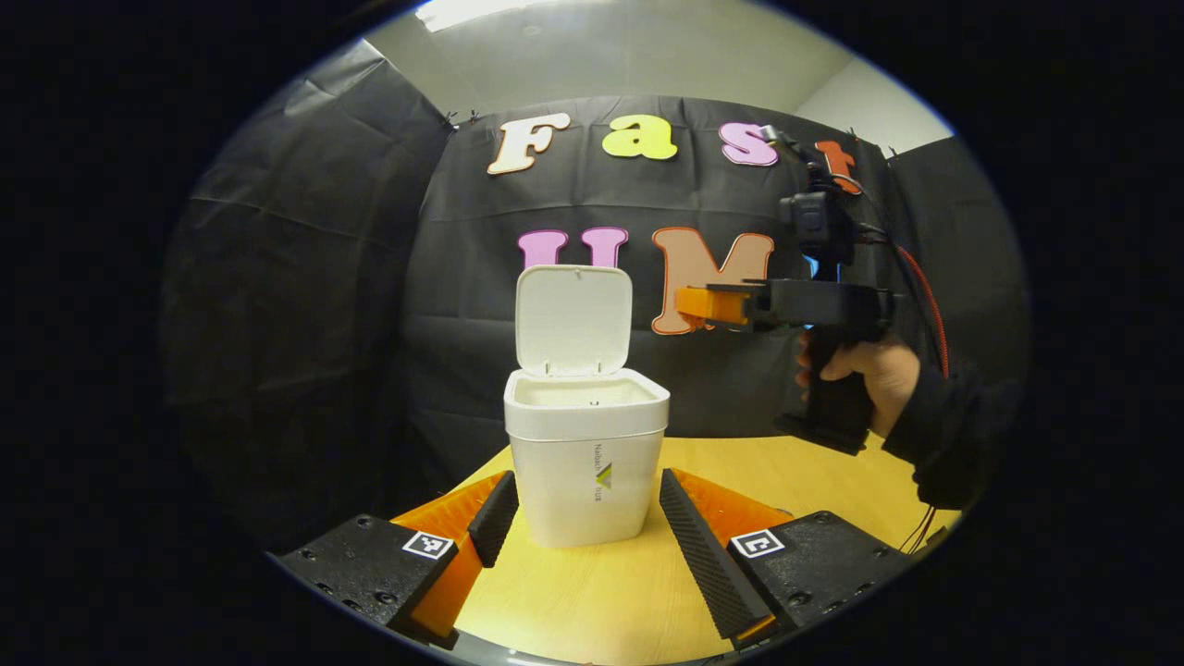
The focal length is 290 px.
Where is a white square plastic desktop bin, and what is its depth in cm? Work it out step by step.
Location: (585, 462)
Edges: (504, 406), (668, 406)
Apparent size = 668 - 504 = 164 px
Real size ≈ 18.8 cm
Depth = focal length × real size / apparent size = 290 × 18.8 / 164 = 33.2 cm
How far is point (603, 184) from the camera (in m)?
0.716
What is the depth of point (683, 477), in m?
0.125
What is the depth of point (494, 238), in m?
0.791
